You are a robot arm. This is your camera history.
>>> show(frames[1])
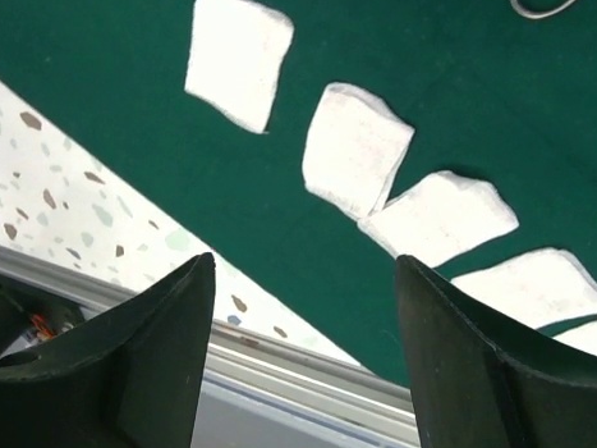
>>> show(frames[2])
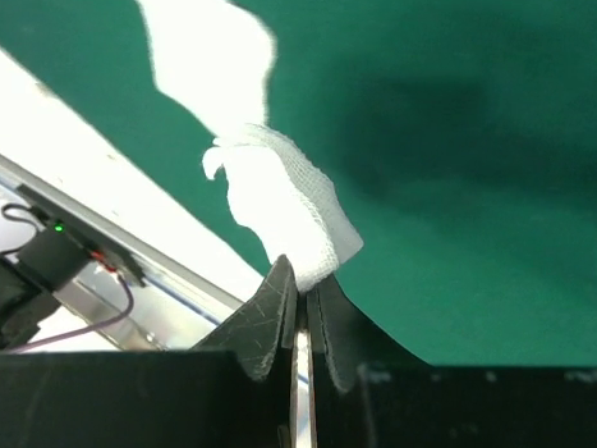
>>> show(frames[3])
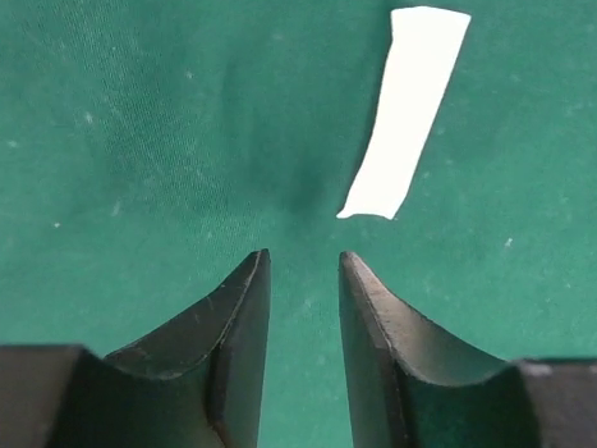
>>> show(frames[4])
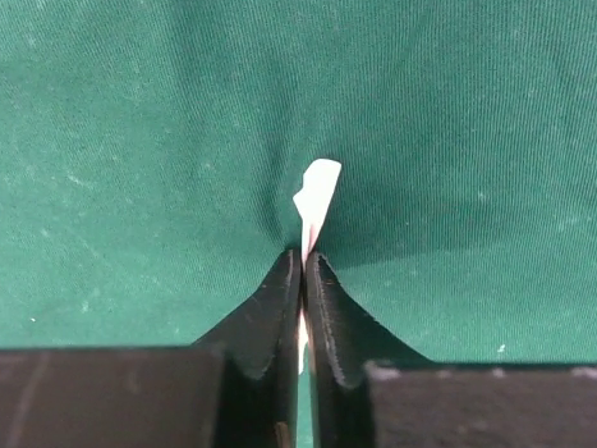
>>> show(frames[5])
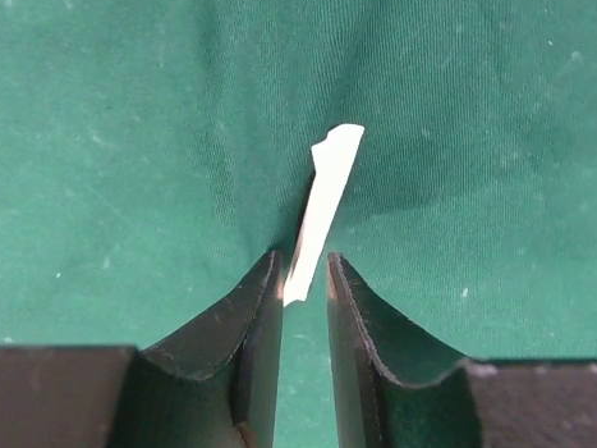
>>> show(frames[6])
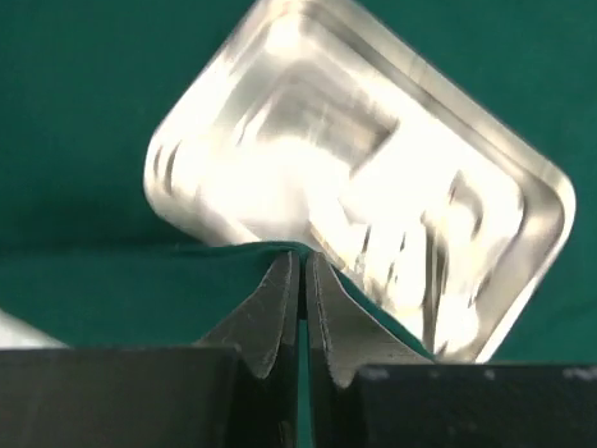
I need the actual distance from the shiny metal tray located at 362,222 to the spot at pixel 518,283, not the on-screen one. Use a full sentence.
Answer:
The distance from the shiny metal tray located at 362,222 to the spot at pixel 518,283 is 12 cm.
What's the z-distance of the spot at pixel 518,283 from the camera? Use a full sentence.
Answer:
The picture puts the spot at pixel 518,283 at a depth of 35 cm.
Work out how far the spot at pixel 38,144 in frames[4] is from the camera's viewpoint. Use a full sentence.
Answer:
The depth of the spot at pixel 38,144 in frames[4] is 13 cm.
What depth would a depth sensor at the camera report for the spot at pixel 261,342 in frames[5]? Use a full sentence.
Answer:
Along the camera's viewing axis, the spot at pixel 261,342 in frames[5] is 9 cm out.
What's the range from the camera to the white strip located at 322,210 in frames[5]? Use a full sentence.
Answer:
Looking through the camera, the white strip located at 322,210 in frames[5] is about 16 cm away.
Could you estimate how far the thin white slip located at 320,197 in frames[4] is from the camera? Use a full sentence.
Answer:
In camera coordinates, the thin white slip located at 320,197 in frames[4] has a depth of 13 cm.
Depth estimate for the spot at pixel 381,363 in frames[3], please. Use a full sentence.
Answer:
The estimated depth of the spot at pixel 381,363 in frames[3] from the camera is 7 cm.
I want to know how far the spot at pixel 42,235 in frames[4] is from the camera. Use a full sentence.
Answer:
The spot at pixel 42,235 in frames[4] appears at a camera distance of 15 cm.
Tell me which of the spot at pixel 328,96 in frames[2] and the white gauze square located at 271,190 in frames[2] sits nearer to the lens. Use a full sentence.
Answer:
Of the spot at pixel 328,96 in frames[2] and the white gauze square located at 271,190 in frames[2], the shallower in depth is the white gauze square located at 271,190 in frames[2].
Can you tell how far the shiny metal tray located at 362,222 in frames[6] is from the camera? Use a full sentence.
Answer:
The picture puts the shiny metal tray located at 362,222 in frames[6] at a depth of 34 cm.
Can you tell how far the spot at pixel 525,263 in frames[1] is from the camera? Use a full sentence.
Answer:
The spot at pixel 525,263 in frames[1] is at a depth of 25 cm.
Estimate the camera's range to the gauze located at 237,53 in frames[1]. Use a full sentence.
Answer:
The gauze located at 237,53 in frames[1] appears at a camera distance of 25 cm.
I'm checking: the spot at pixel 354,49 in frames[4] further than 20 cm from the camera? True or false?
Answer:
false
